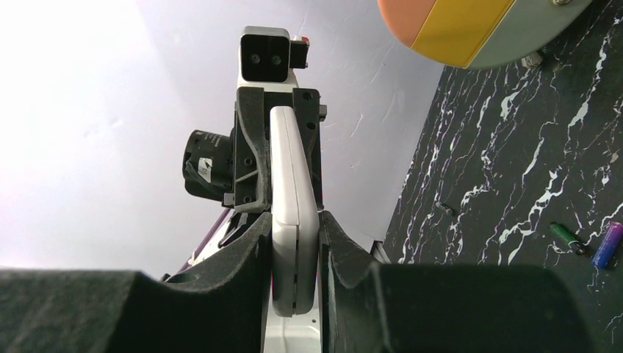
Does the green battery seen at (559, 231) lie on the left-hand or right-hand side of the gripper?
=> For the green battery seen at (559, 231), it's right.
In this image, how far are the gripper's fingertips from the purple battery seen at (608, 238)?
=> That's about 0.296 meters.
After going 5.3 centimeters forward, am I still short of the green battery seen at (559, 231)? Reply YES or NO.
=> YES
